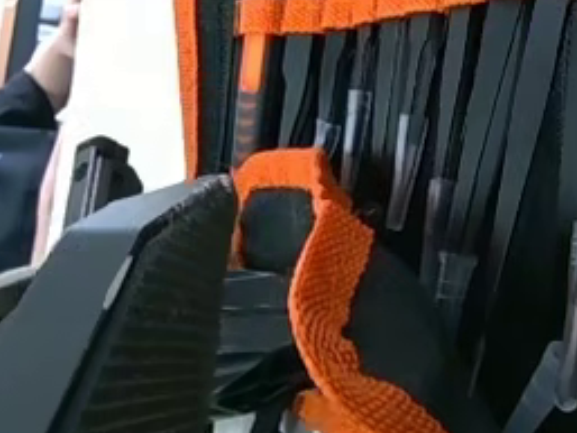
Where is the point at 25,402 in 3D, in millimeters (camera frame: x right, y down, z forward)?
(-18, 13, 66)

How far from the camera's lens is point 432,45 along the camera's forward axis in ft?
0.524

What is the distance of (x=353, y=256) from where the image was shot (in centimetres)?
15.9

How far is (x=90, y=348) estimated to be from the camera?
0.069 meters

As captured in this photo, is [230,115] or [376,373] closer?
[376,373]

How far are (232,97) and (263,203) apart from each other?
0.102 ft

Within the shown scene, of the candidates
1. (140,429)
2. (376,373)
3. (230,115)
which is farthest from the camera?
(230,115)

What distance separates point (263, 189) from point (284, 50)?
1.35 inches

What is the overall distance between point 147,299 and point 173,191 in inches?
0.88

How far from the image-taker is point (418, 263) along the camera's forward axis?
0.162m

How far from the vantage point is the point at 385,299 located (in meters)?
0.152

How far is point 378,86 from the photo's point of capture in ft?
0.586

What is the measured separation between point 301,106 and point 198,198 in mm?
109

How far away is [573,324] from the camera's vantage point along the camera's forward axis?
0.115m

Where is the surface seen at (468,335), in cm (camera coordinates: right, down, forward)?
(2.9, 1.9, 13.9)

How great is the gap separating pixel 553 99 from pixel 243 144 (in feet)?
0.370

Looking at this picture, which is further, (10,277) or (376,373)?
(10,277)

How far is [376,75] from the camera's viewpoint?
7.13 inches

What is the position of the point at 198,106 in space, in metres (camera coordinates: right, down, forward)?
(-0.024, -0.030, 0.243)

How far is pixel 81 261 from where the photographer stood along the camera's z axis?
0.079 meters

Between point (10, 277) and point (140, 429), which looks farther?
point (10, 277)

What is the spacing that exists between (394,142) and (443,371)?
1.97 inches

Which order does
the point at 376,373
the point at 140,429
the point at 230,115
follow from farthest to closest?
the point at 230,115 > the point at 376,373 > the point at 140,429
